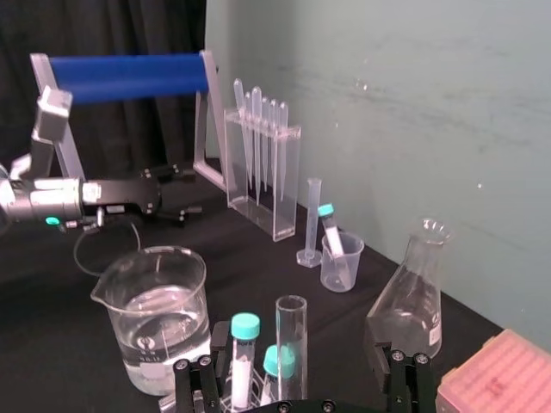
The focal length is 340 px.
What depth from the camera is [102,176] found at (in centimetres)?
124.5

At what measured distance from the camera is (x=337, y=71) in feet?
2.946

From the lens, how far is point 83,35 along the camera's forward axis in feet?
3.443

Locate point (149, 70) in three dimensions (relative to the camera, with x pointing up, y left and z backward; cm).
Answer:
(25.8, 23.6, -61.5)

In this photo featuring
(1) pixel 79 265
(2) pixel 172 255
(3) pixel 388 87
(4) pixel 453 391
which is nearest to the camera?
(4) pixel 453 391

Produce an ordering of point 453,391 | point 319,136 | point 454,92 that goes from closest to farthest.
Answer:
1. point 453,391
2. point 454,92
3. point 319,136

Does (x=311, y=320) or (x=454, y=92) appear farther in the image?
(x=454, y=92)

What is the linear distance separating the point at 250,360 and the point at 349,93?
78.1cm

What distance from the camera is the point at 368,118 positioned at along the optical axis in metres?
0.855

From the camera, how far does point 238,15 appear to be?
1.219 meters

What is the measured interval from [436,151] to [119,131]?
1.001 meters

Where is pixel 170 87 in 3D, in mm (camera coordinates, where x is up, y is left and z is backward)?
(238, 207, -644)

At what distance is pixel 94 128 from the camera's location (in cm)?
115.7

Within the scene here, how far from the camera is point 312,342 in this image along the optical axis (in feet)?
1.326

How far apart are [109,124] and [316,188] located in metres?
0.949

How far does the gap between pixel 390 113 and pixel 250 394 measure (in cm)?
70.9

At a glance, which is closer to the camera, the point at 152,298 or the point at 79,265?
the point at 152,298

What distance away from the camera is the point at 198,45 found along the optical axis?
3.851ft

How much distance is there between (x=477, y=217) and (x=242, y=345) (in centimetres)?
61.6

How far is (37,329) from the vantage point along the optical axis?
1.344 feet

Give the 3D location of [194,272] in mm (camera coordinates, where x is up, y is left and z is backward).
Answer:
(-62, 87, -350)

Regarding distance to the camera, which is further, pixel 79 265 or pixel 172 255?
pixel 79 265

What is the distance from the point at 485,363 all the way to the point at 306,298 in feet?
0.722
